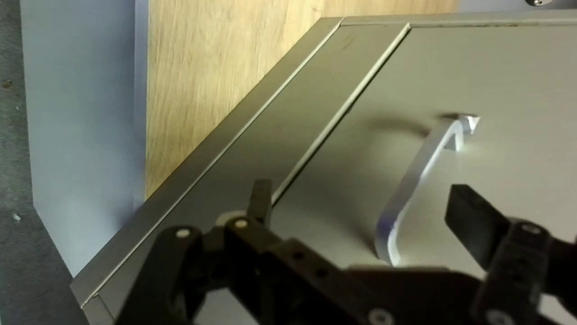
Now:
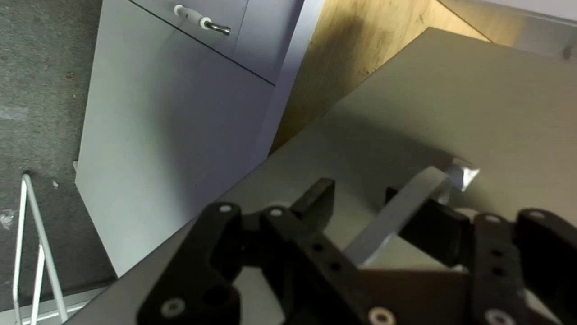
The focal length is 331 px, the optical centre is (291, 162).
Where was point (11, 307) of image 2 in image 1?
out of view
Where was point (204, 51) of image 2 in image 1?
out of view
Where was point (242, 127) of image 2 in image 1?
out of view
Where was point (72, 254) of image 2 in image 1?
[56, 301]
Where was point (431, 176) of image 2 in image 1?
moved
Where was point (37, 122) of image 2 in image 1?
out of view
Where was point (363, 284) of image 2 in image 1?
on the gripper
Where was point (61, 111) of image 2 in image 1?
[6, 128]
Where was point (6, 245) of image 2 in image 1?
out of view
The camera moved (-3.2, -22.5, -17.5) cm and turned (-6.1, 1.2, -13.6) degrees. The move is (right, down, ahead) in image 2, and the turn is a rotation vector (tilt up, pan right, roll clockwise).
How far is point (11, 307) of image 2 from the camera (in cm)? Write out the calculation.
In image 1: out of view, so can't triangulate
Depth by eye ≈ 131.0 cm
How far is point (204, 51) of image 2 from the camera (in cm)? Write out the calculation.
In image 1: out of view, so can't triangulate
Depth by eye ≈ 52.0 cm
